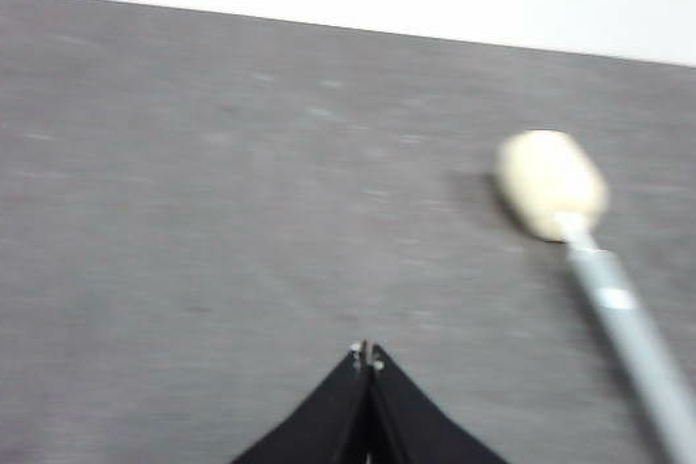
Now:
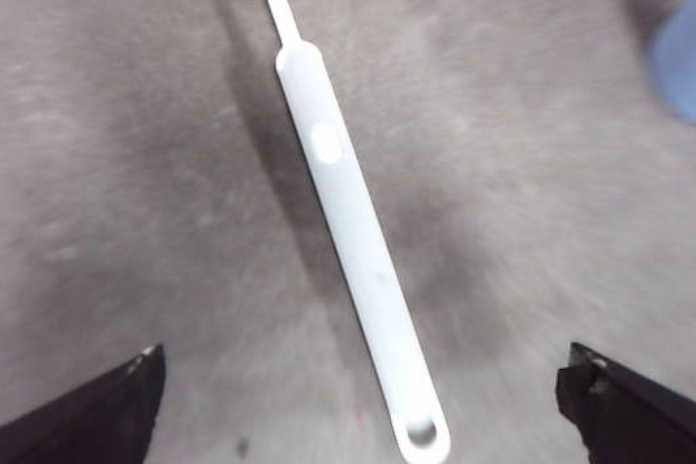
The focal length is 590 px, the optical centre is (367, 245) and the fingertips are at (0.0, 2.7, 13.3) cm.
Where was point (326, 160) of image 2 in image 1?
[617, 307]
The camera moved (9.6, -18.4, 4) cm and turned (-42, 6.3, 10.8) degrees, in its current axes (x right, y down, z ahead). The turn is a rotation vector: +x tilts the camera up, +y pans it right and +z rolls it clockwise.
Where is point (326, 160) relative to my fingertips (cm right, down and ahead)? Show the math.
Same point in image 1: (617, 307)
Lens distortion: small
With the camera's turn undone = (617, 307) rotated by (42, -6.3, -10.8) degrees = (555, -232)
Parallax in y = -232 - 160 = -392 px
Pixels from centre = -232 - 245 = -477 px
Depth = (focal length * move down - pixels from centre * move ahead) / parallax = (590 * (-18.4) - (-477) * 4) / (-392) = (-10856 - (-1908)) / (-392) = -8948 / (-392) = 22.8 cm
Right of the camera = (x - centre x) * depth / focal length = (326 - 367) * 22.8 / 590 = -1.6 cm
Down from the camera = (y - centre y) * depth / focal length = (160 - 245) * 22.8 / 590 = -3.3 cm
From the fingertips = (right, down, depth) - fingertips = (-1.6, -3.3, 22.8) - (0.0, 2.7, 13.3) = (-1.6, -6.0, 9.5) cm
Between the fingers? no
